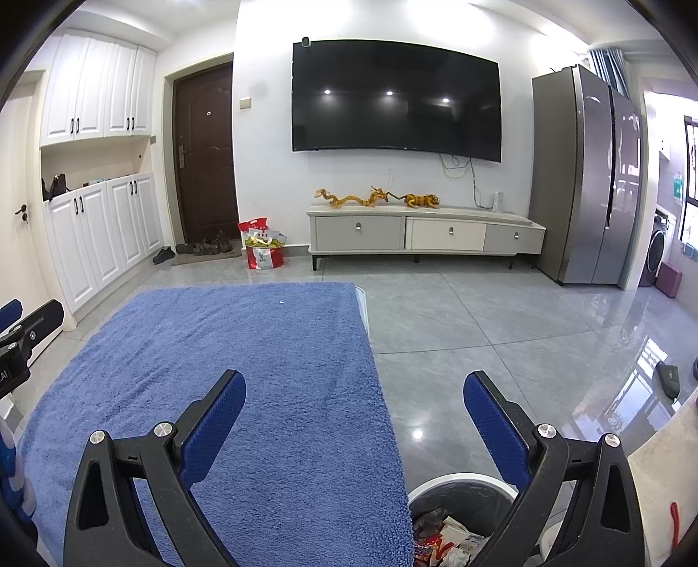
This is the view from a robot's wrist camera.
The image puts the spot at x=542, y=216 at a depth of 1.72m.
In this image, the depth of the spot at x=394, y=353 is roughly 1.06m.
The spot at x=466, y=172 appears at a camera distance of 1.78m.
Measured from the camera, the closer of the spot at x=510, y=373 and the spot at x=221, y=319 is the spot at x=221, y=319.
